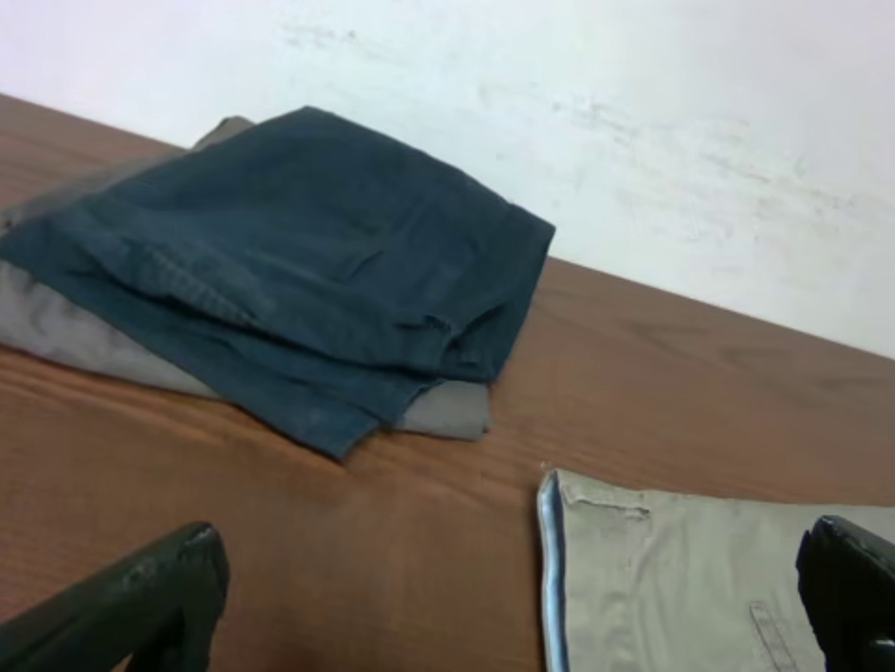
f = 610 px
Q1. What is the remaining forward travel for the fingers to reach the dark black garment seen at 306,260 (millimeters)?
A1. 305 millimeters

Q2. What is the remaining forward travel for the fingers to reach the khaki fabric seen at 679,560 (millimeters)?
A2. 165 millimeters

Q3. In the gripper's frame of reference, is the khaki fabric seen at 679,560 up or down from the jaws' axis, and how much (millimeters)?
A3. down: 175 millimeters

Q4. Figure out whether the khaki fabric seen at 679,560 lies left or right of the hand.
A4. right

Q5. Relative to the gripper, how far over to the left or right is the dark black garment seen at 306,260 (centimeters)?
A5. left: 13.6 centimeters

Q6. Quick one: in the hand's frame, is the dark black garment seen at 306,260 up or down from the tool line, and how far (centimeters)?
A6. down: 5.6 centimeters

